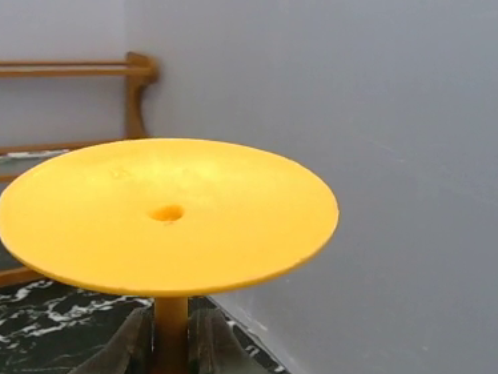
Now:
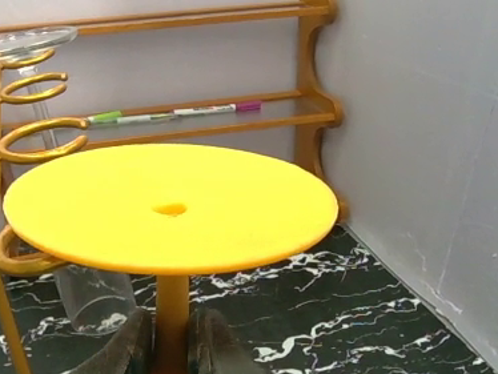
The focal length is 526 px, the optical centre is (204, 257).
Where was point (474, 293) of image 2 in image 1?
[275, 313]
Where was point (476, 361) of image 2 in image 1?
[277, 368]
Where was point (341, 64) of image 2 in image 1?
[163, 119]
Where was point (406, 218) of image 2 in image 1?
hidden
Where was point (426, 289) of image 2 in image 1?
[240, 312]
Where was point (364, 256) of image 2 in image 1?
hidden
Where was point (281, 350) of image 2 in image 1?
hidden
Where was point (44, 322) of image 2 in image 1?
out of view
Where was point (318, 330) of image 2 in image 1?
hidden
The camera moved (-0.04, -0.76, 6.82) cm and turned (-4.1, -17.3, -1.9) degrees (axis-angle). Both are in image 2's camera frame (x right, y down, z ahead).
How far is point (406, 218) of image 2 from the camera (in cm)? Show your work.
Match in image 1: hidden, so can't triangulate
Depth ≈ 64.2 cm
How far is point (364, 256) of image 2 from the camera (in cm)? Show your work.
Match in image 1: hidden, so can't triangulate
Depth ≈ 69.0 cm
